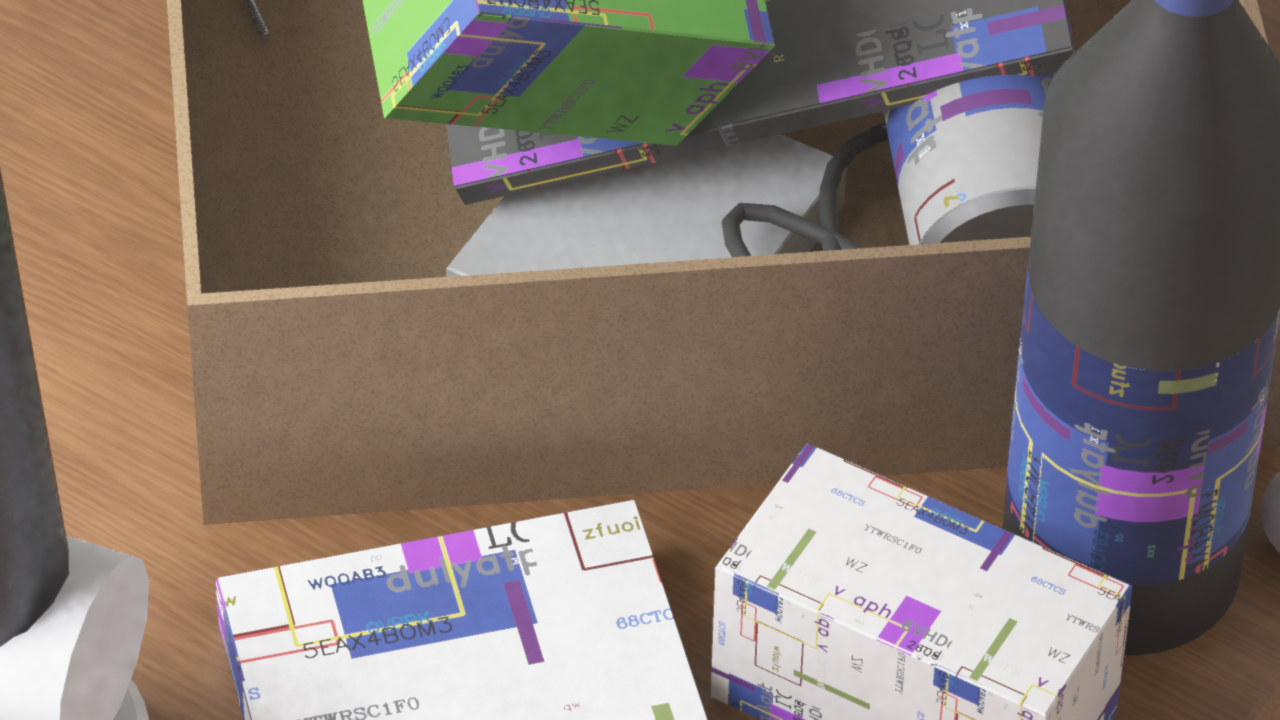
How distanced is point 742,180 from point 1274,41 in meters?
0.240

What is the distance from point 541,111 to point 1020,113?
17.7 centimetres

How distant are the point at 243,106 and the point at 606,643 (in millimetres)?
320

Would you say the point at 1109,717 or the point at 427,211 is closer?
the point at 1109,717

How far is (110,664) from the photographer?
1.829 metres

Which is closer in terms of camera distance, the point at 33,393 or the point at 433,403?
the point at 33,393

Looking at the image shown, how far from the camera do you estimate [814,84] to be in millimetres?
2009

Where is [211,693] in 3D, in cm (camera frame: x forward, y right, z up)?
(193.0, -15.3, -11.9)

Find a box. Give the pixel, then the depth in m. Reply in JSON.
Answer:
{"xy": [906, 611], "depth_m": 1.864}

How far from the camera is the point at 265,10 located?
2.153 meters

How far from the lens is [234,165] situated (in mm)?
2097

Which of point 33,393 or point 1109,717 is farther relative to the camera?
point 1109,717

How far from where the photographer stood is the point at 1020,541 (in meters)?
1.885

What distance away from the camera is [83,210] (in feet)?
6.839

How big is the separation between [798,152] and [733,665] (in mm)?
247

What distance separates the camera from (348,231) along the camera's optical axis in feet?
6.807

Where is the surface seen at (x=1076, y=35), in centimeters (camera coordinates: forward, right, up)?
(215.0, 17.3, 12.9)

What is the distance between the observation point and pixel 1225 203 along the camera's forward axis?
177.3 cm
